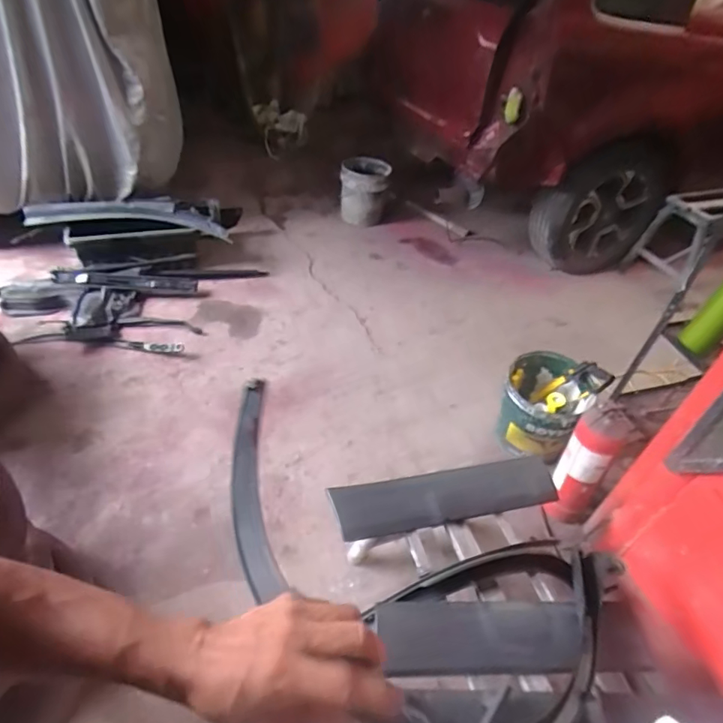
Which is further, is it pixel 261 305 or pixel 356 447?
pixel 261 305

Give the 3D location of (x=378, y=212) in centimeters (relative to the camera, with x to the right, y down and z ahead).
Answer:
(9.1, -80.7, 272.0)

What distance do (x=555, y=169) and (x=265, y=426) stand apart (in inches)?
70.18

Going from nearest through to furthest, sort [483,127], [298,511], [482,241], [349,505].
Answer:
1. [349,505]
2. [298,511]
3. [483,127]
4. [482,241]

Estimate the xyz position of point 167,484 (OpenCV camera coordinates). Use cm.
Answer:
(-63.2, 40.2, 163.6)

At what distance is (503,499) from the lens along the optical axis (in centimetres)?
125.2

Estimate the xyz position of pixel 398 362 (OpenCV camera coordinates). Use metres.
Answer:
(0.155, 0.005, 2.094)

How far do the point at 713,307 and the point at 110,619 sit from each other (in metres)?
1.399

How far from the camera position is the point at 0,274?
7.140 feet

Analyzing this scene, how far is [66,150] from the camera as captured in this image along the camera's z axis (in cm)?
215.1

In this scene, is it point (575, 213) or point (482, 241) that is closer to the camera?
point (575, 213)

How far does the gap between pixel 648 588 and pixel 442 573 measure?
55.1 centimetres

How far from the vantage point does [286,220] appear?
2.832 m

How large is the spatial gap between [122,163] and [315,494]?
1748 mm

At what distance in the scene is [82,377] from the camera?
1884mm

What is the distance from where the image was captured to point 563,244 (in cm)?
254.2

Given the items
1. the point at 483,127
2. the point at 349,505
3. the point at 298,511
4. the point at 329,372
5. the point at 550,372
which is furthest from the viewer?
the point at 483,127

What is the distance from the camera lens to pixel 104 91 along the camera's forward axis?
2093mm

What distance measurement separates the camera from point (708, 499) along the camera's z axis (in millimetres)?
1086

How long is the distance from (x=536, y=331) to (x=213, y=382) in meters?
1.414

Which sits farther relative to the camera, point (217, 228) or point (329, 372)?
point (217, 228)

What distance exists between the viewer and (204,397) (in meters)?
1.902

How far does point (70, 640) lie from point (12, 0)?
96.59 inches
